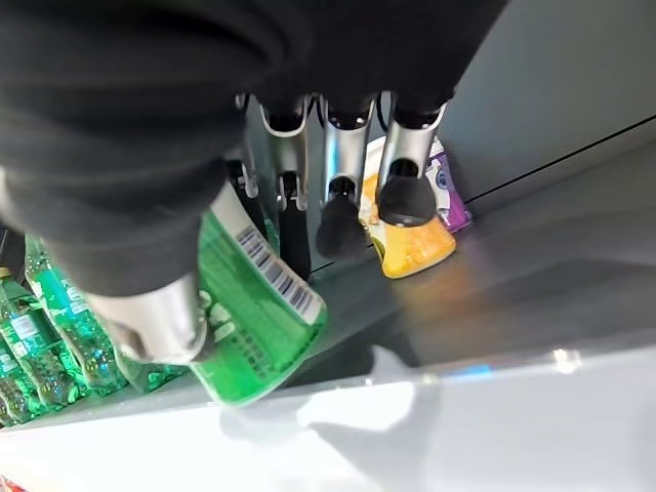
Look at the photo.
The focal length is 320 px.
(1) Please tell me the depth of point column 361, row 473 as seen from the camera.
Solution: 10.9 cm.
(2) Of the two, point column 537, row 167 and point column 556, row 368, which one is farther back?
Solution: Point column 537, row 167.
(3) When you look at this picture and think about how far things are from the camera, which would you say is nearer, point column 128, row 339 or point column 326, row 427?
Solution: Point column 128, row 339.
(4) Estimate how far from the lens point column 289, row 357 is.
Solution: 10.0 cm.
